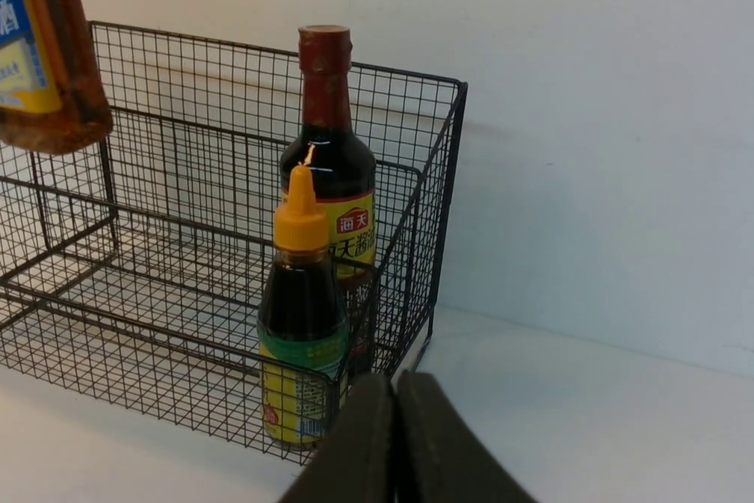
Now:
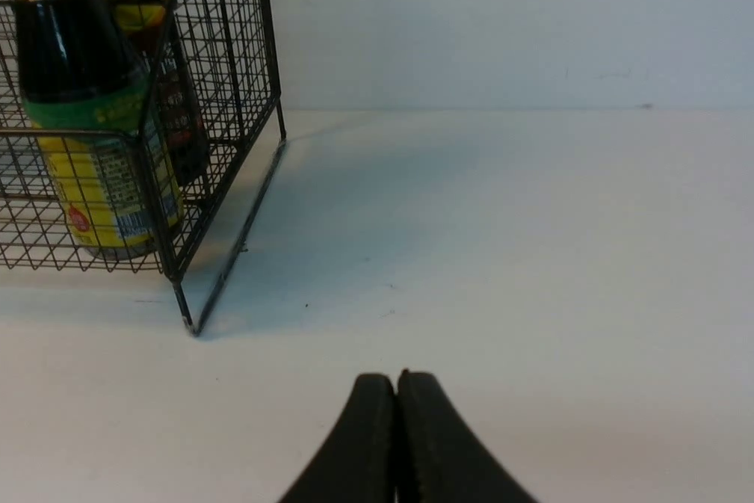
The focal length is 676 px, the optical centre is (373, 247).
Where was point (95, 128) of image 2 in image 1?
[306, 367]
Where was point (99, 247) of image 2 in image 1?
[280, 439]
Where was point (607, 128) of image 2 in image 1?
[725, 396]
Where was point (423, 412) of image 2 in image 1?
on the gripper
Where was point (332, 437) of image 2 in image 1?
on the gripper
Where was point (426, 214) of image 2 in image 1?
[540, 449]
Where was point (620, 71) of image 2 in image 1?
[747, 345]
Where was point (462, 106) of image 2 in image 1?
[592, 338]
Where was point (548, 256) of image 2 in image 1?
out of view
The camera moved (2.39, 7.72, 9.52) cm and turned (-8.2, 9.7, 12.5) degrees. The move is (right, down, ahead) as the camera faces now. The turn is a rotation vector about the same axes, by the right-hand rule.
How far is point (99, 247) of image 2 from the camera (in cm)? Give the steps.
Match in image 1: (280, 439)
Lens distortion: small
With the camera's turn undone = (280, 439) rotated by (8.2, -9.7, -12.5) degrees = (199, 371)
Disparity in y = 371 − 247 = 124 px
Pixels from centre = 371 − 247 = 124 px
Depth = (focal length × move down − pixels from centre × move ahead) / disparity = (676 × 7.72 − 124 × 9.52) / 124 = (5218.72 − 1180.48) / 124 = 4038.24 / 124 = 32.6 cm
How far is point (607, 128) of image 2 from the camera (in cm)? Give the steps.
Match in image 1: (725, 396)
Lens distortion: small
With the camera's turn undone = (725, 396) rotated by (8.2, -9.7, -12.5) degrees = (599, 230)
Disparity in y = 230 − 128 = 102 px
Pixels from centre = 230 − 247 = -17 px
Depth = (focal length × move down − pixels from centre × move ahead) / disparity = (676 × 7.72 − (-17) × 9.52) / 102 = (5218.72 − (-161.84)) / 102 = 5380.56 / 102 = 52.8 cm
